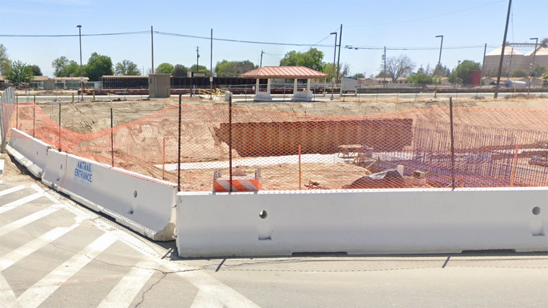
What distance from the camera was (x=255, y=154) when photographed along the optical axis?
23.7m

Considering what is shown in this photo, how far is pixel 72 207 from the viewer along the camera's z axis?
984 centimetres

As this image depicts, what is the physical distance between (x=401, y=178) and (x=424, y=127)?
9.66 meters

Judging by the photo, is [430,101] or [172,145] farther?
[430,101]

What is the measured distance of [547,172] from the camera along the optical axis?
15.1 meters

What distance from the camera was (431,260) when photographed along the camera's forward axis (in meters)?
6.87

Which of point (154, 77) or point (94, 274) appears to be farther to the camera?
point (154, 77)

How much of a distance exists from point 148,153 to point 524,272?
1706 cm

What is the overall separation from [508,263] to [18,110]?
23.1 m

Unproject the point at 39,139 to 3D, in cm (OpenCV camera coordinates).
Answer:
(-769, -48, 1463)

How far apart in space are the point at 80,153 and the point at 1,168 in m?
2.69

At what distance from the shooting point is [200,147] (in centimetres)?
2339

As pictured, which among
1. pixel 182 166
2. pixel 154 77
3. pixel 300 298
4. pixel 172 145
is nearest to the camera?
pixel 300 298

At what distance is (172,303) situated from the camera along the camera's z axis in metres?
5.39

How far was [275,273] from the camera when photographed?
249 inches

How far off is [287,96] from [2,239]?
42.6 m

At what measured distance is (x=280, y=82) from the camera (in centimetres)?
7556

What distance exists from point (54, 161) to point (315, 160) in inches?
480

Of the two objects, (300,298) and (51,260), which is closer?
(300,298)

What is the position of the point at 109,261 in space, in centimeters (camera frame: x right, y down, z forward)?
(-249, 162, 676)

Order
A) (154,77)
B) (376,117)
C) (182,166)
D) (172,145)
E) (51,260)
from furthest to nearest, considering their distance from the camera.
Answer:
(154,77) > (376,117) > (172,145) > (182,166) > (51,260)

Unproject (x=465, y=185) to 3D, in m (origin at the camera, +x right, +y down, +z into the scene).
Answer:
(5.86, 0.98, 13.69)

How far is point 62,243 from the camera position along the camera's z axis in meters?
7.55
